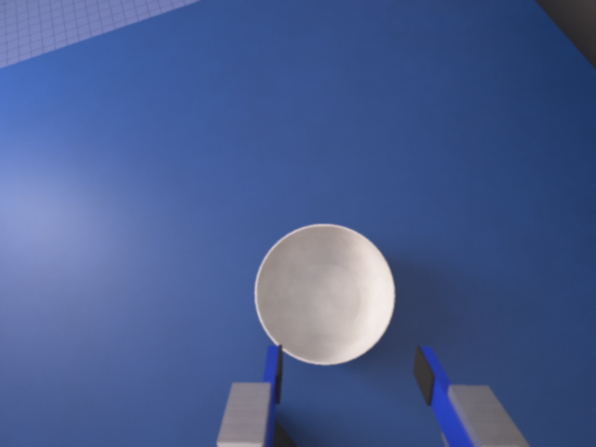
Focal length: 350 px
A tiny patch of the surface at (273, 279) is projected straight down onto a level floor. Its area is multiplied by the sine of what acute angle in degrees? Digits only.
27
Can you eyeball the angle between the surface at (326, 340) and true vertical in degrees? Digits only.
44
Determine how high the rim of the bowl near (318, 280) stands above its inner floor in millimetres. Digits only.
55
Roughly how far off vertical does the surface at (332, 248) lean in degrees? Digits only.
34
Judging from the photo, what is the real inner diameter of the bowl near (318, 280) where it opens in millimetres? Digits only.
124
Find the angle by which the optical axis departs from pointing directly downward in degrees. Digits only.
21
